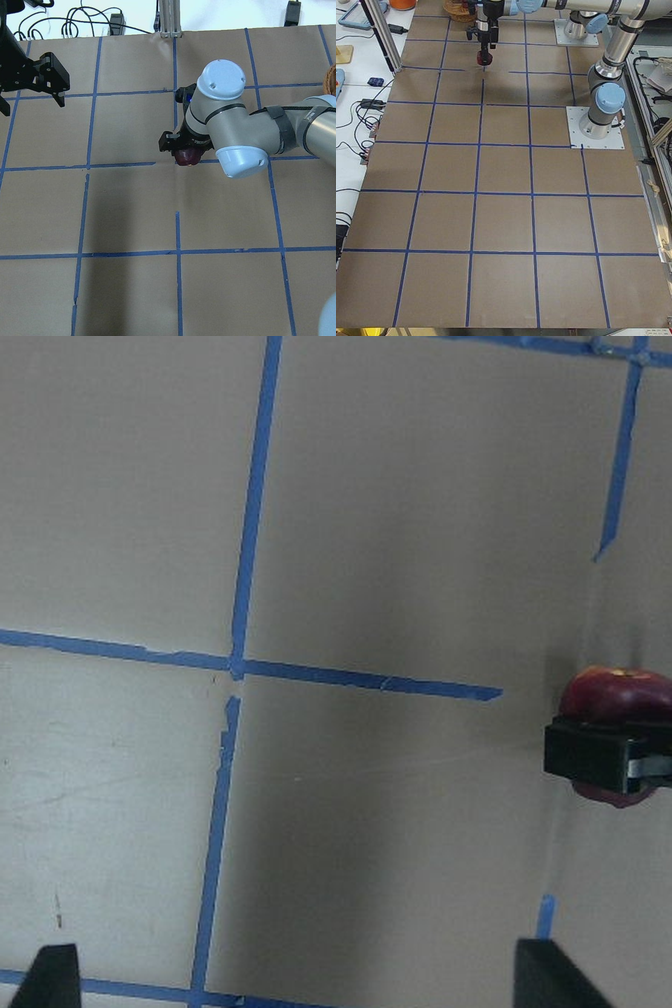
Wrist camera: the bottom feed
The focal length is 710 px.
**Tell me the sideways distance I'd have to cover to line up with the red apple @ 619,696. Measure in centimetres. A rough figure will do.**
Right by 21 cm.

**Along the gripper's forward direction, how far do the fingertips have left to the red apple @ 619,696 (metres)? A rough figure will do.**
0.27 m.

